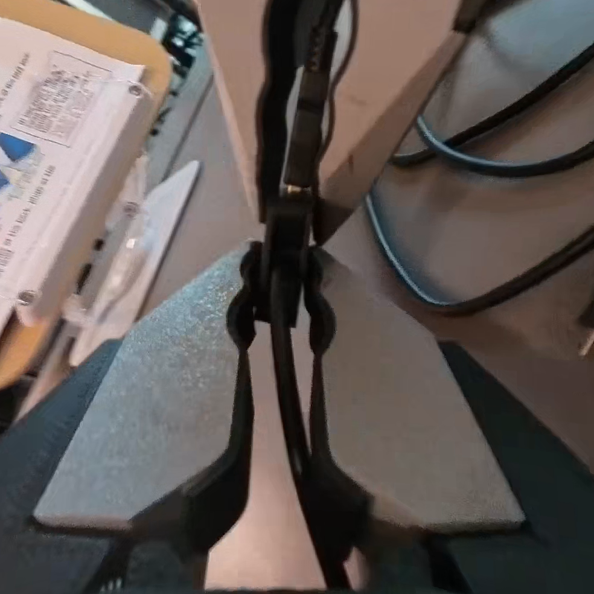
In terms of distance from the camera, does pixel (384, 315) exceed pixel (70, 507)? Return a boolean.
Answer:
true
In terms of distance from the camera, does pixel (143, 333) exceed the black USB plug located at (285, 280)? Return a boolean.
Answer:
false
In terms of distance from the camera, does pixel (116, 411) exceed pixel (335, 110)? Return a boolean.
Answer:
false
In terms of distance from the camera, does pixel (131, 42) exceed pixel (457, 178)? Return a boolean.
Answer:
true
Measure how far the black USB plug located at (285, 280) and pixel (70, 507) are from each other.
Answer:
6.7 cm
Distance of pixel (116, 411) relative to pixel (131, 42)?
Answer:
44.3 cm
